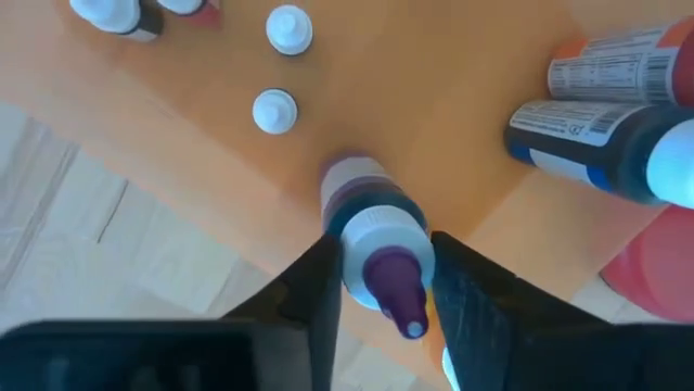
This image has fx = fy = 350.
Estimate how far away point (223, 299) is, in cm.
19.6
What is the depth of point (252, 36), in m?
0.16
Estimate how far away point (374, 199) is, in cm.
11.0
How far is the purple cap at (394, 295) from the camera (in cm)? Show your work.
Actual size ≈ 1.1 cm
Endpoints: (380, 305), (420, 280)
Size in the image = √((420 − 380)² + (305 − 280)²) = 47 px
Distance from the camera = focal length × actual size / size in the image = 350 × 1.1 / 47 = 8.2 cm
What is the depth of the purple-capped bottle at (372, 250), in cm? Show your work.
Actual size ≈ 2.3 cm
Endpoints: (343, 261), (425, 232)
Size in the image = √((425 − 343)² + (261 − 232)²) = 87 px
Distance from the camera = focal length × actual size / size in the image = 350 × 2.3 / 87 = 9.3 cm
